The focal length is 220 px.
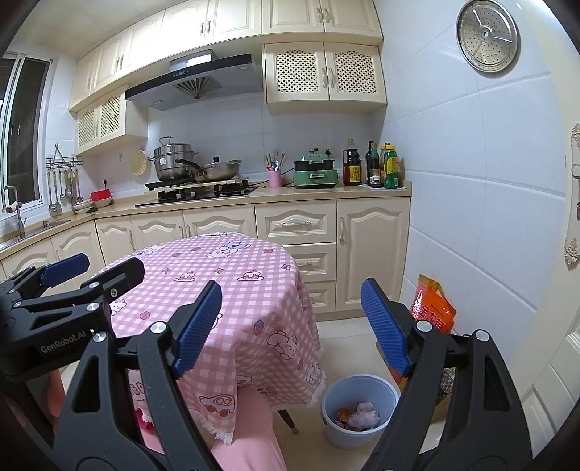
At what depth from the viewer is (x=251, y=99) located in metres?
1.48

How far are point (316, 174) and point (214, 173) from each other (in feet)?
1.94

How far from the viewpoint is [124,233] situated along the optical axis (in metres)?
1.14

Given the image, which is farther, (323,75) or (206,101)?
(206,101)

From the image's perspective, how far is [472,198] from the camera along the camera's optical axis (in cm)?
59.1

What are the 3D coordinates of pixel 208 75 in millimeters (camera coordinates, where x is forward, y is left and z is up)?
(1070, 500, 890)

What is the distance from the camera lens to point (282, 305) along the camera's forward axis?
0.37 meters

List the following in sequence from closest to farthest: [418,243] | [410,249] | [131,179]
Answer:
[418,243]
[410,249]
[131,179]

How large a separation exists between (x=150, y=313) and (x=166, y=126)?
172.7 centimetres

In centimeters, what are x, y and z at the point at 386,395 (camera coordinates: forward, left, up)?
(53.8, -31.9, -58.4)

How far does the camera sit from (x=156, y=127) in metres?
1.52

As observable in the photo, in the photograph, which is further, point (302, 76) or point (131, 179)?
point (131, 179)

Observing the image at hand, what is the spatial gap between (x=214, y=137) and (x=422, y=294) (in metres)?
1.67

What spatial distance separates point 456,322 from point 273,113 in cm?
161.4

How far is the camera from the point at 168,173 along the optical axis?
129.1 cm

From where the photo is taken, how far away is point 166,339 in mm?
70

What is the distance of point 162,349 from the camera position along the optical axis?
0.215ft
